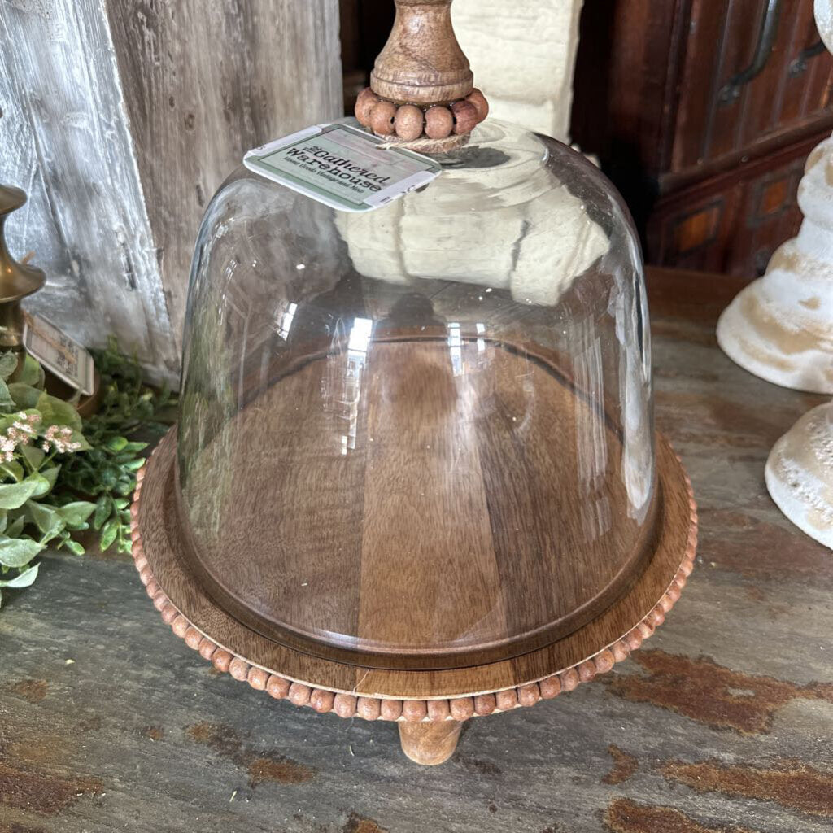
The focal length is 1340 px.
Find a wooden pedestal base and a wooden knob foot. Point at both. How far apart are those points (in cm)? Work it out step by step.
Wooden pedestal base: pixel (403, 687), depth ≈ 60.3 cm
Wooden knob foot: pixel (429, 740), depth ≈ 68.3 cm
Difference in the image plane ≈ 4.5 cm
Depth difference = 68.3 − 60.3 = 8.0 cm
Total distance = √(difference in the image plane² + depth difference²) = √(4.5² + 8.0²) = 9.2 cm
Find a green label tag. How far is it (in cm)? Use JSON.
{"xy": [342, 167], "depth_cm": 63.0}
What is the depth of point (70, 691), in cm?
74.8
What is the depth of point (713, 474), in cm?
90.5
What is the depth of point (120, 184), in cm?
85.1
